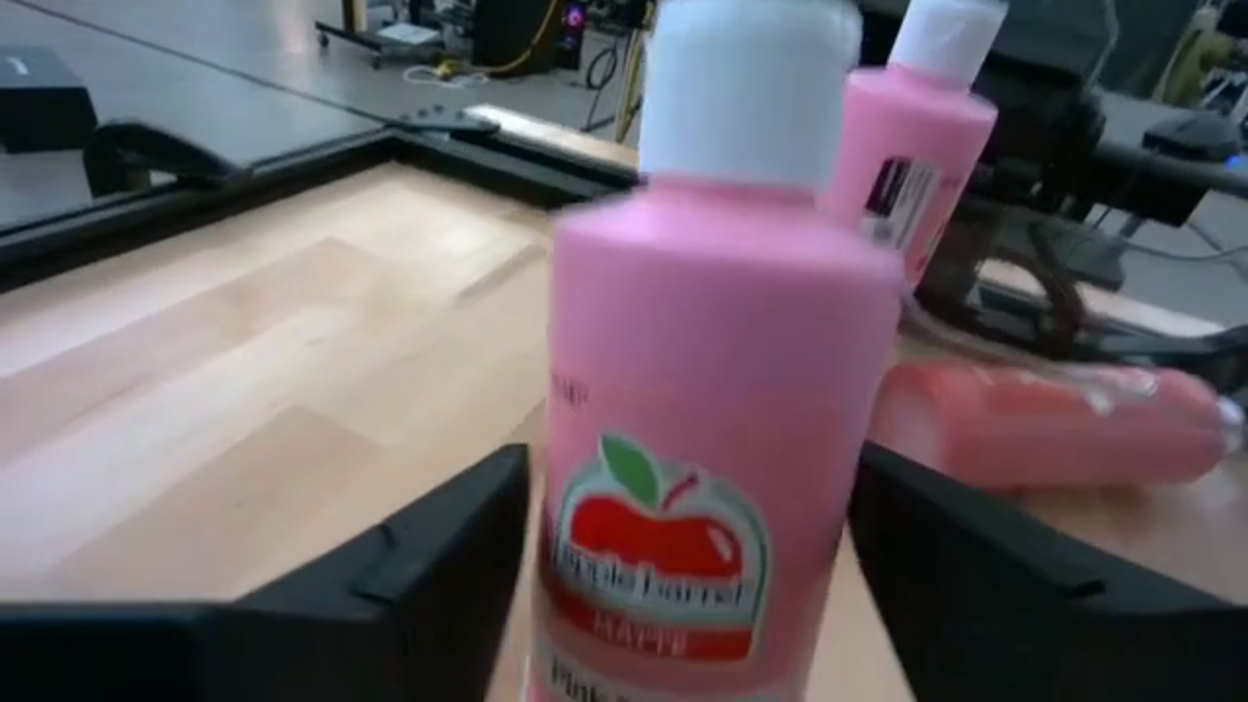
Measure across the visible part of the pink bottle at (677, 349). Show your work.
Actual size ~ 4.5 cm
Edges: (549, 337), (881, 369)
Size in the image = sqrt((881 - 549)**2 + (369 - 337)**2) = 334 px
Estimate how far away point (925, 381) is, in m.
0.231
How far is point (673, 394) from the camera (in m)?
0.077
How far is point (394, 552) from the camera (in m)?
0.068
